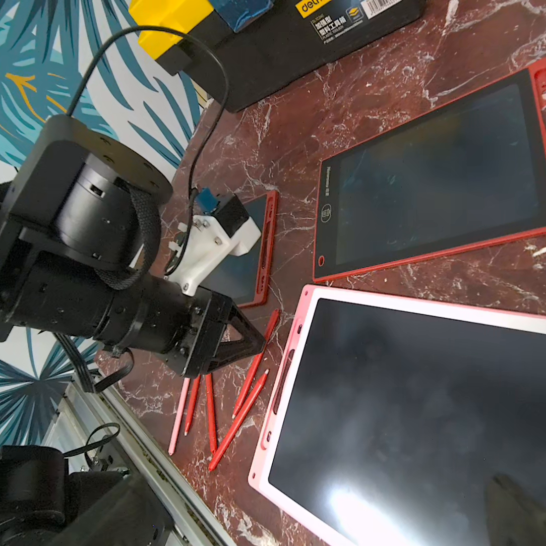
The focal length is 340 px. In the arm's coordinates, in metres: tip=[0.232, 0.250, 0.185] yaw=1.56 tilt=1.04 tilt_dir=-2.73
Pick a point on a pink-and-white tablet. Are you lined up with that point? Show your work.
Pink-and-white tablet: at (424, 396)
Spot straight below the gripper: (464, 482)
Gap right in the picture ≈ -0.019 m
Gap up in the picture ≈ 0.053 m
Picture right, in the arm's axes = (cos(yaw), sin(yaw)) = (cos(1.56), sin(1.56)) = (0.011, 1.000)
Picture up, in the arm's axes = (-sin(yaw), cos(yaw)) = (-1.000, 0.011)
Move = gap right · picture right + gap up · picture up = -0.019 · (0.011, 1.000) + 0.053 · (-1.000, 0.011) = (-0.053, -0.018) m
Target = tip + move = (0.232, 0.250) + (-0.053, -0.018) = (0.179, 0.232) m
Distance to move = √((-0.053)² + (-0.018)²) = 0.056 m
Lined up (within 0.02 m)? 0.056 ≥ 0.02, so no
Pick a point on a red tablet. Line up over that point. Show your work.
Red tablet: at (454, 183)
Spot straight below the gripper: (464, 482)
Gap right in the picture ≈ 0.031 m (as if seen from straight overhead; perspective puts the point's pixel left of the landing spot)
Gap up in the picture ≈ 0.212 m
Picture right, in the arm's axes = (cos(yaw), sin(yaw)) = (cos(1.56), sin(1.56)) = (0.011, 1.000)
Picture up, in the arm's axes = (-sin(yaw), cos(yaw)) = (-1.000, 0.011)
Move = gap right · picture right + gap up · picture up = 0.031 · (0.011, 1.000) + 0.212 · (-1.000, 0.011) = (-0.212, 0.033) m
Target = tip + move = (0.232, 0.250) + (-0.212, 0.033) = (0.020, 0.283) m
Distance to move = √((-0.212)² + 0.033²) = 0.215 m
Lined up before moving (within 0.02 m)? 0.215 ≥ 0.02, so no
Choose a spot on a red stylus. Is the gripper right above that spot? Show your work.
Red stylus: at (212, 437)
Spot straight below the gripper: (464, 482)
Gap right in the picture ≈ -0.254 m
Gap up in the picture ≈ 0.034 m
Picture right, in the arm's axes = (cos(yaw), sin(yaw)) = (cos(1.56), sin(1.56)) = (0.011, 1.000)
Picture up, in the arm's axes = (-sin(yaw), cos(yaw)) = (-1.000, 0.011)
Move = gap right · picture right + gap up · picture up = -0.254 · (0.011, 1.000) + 0.034 · (-1.000, 0.011) = (-0.037, -0.254) m
Target = tip + move = (0.232, 0.250) + (-0.037, -0.254) = (0.195, -0.004) m
Distance to move = √((-0.037)² + (-0.254)²) = 0.257 m
Lined up (within 0.02 m)? 0.257 ≥ 0.02, so no
